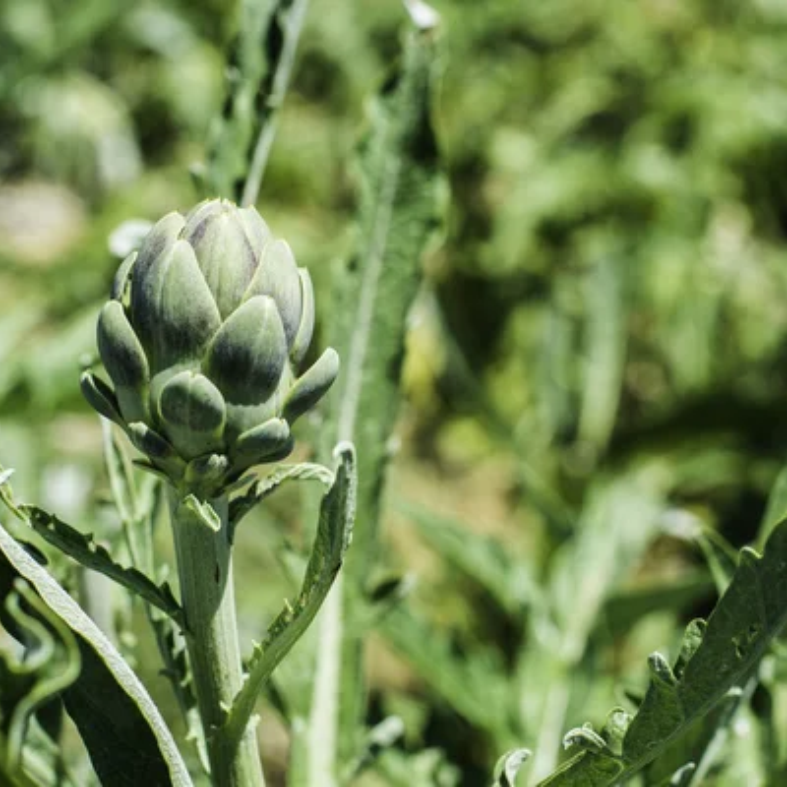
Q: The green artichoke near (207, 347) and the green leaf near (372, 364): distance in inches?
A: 9.1 in
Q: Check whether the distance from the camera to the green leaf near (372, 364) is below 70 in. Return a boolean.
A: True
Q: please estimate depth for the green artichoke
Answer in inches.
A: 24.0 in
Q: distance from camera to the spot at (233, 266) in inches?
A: 24.2 in
